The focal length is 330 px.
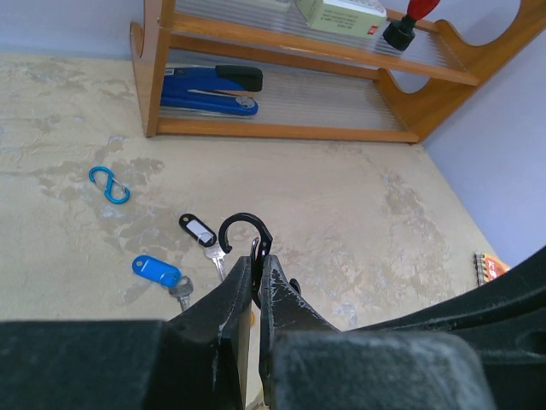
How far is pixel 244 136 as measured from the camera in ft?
1.56

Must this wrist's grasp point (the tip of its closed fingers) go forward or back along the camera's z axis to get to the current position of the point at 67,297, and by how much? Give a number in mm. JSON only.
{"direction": "forward", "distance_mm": 142}

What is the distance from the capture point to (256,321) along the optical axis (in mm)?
77

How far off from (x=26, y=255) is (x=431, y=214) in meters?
0.55

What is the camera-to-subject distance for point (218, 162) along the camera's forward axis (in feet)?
1.43

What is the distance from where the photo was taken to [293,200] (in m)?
0.45

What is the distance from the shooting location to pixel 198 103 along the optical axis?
1.476ft

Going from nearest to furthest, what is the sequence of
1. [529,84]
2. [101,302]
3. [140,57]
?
[101,302] < [140,57] < [529,84]

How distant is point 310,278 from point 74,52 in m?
0.44

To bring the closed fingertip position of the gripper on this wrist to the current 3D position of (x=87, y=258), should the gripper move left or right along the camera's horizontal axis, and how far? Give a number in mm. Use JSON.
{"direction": "left", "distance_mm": 172}

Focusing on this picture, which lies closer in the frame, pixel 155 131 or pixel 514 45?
pixel 155 131

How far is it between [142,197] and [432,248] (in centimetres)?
42.3

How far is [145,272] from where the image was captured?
0.32 m

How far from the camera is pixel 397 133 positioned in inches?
23.72

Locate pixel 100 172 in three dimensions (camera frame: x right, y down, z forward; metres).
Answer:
(-0.194, -0.039, 0.362)

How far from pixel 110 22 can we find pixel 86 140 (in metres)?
0.19

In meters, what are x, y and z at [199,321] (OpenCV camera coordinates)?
(-0.018, 0.026, 0.076)

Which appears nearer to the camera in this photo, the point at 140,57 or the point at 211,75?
the point at 140,57

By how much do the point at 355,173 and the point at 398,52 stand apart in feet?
0.60

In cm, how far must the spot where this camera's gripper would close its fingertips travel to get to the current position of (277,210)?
28.5

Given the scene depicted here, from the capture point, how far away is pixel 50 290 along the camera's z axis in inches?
11.34

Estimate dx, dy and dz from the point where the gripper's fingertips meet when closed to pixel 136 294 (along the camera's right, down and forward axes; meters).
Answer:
(-0.125, 0.057, 0.166)

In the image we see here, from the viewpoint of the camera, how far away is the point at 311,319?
0.08 metres

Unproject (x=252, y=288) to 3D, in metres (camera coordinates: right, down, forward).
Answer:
(-0.008, 0.028, 0.115)

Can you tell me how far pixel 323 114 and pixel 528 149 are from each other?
33.8cm

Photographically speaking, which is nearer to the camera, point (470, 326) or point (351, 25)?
point (470, 326)

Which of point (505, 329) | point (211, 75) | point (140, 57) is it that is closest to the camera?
point (505, 329)
